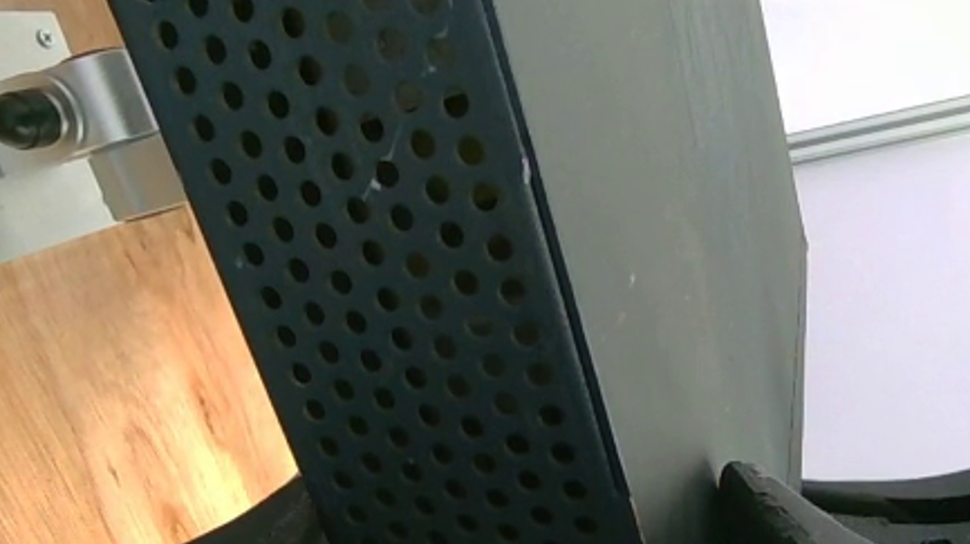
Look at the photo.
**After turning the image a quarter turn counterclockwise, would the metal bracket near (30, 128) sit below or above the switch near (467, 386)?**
below

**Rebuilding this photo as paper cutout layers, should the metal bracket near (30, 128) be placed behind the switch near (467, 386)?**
yes

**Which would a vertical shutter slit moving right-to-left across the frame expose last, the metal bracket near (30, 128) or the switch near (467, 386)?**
the metal bracket

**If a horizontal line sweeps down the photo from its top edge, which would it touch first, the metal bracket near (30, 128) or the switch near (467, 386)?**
the metal bracket

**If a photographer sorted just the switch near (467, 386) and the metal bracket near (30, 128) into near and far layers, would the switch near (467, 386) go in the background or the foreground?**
the foreground

